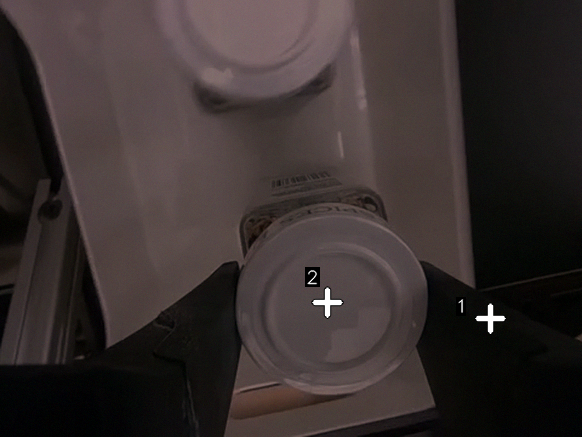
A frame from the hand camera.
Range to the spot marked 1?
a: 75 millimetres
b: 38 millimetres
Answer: a
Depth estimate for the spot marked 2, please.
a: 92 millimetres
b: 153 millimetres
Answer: a
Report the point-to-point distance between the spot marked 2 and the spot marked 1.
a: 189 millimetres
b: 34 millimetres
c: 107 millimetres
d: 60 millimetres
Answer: b
